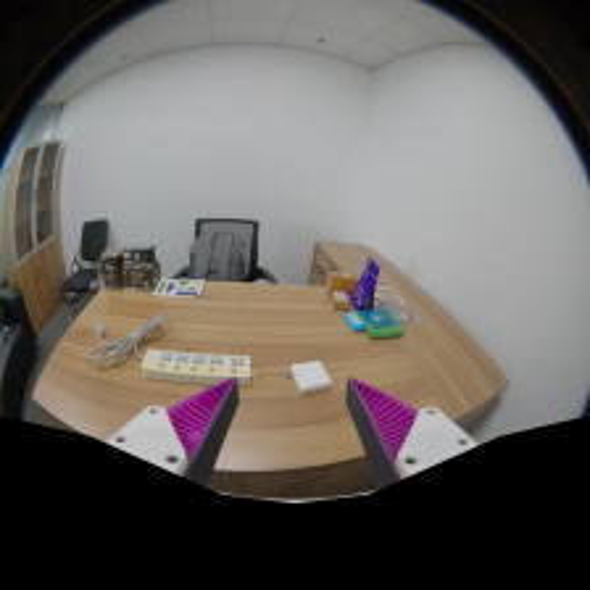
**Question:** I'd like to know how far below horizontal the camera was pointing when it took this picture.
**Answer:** 28°

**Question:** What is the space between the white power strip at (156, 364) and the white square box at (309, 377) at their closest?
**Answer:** 9.5 centimeters

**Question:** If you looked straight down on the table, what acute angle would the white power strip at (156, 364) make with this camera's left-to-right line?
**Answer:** 11°

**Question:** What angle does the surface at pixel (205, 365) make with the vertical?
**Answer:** 89°

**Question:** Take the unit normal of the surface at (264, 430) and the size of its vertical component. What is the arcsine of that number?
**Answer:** 90°

